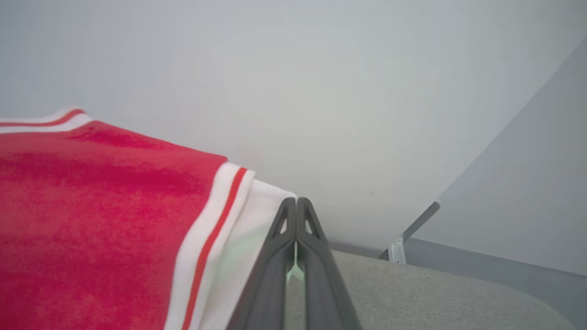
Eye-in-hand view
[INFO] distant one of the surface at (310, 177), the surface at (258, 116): surface at (310, 177)
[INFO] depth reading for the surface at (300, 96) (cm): 29.4
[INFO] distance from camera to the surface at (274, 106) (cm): 30.7
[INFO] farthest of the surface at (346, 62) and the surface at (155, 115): surface at (155, 115)
